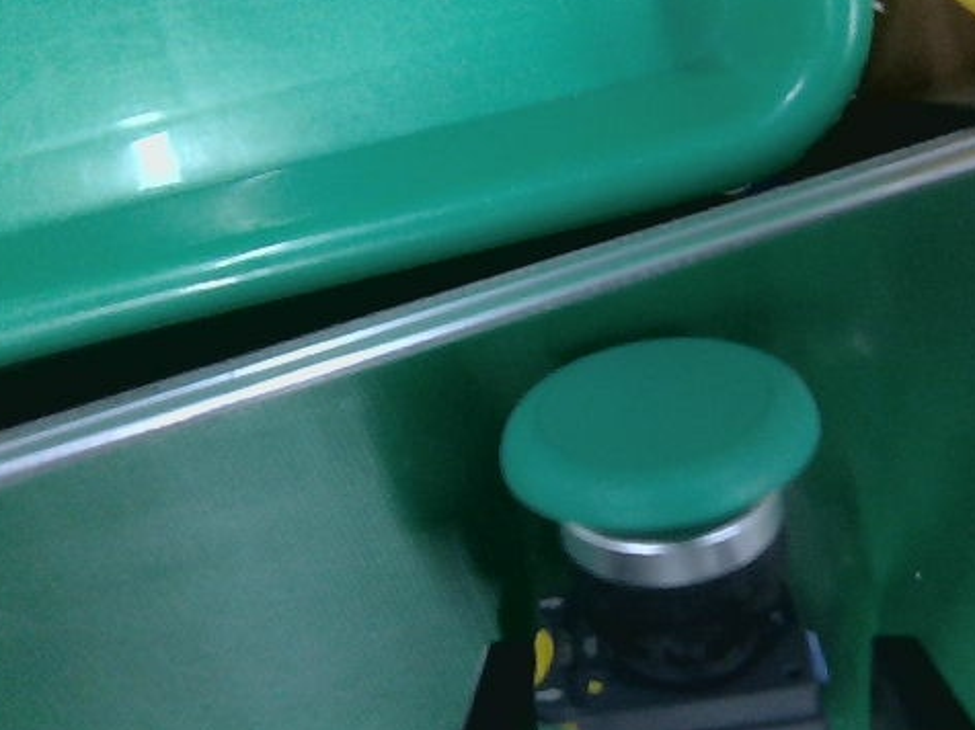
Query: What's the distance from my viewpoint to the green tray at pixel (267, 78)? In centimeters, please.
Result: about 18.4cm
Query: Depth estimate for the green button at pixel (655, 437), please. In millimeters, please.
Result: about 121mm
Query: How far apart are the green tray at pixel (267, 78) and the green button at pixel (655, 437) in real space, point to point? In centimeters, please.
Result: about 11.6cm
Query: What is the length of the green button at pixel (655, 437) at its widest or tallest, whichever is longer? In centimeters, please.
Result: about 4.1cm
